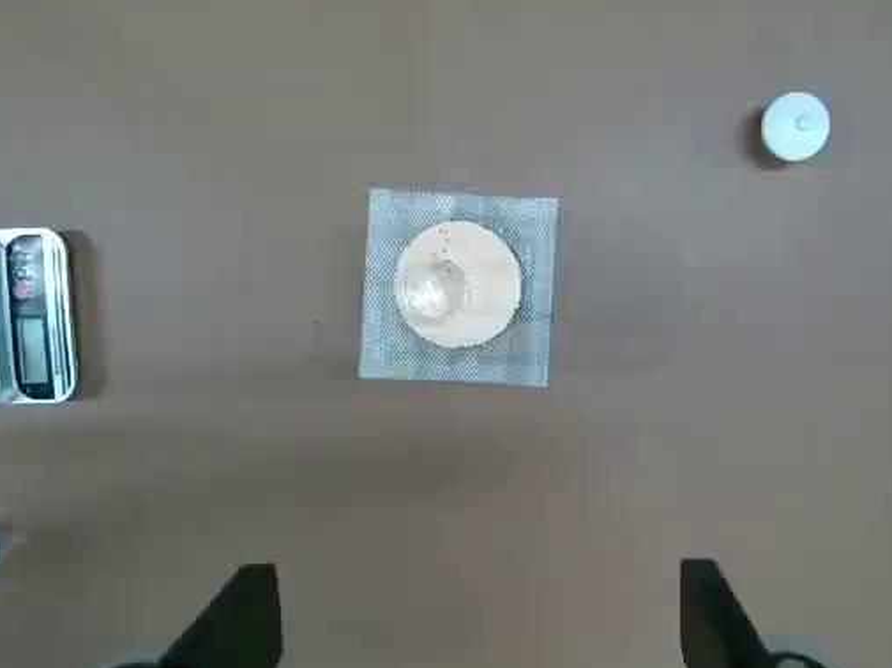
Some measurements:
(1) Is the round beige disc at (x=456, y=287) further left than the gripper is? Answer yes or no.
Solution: yes
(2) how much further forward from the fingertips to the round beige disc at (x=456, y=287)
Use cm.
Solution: around 29.6 cm
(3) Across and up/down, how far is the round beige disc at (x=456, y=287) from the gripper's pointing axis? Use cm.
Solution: left: 3.6 cm, up: 4.6 cm
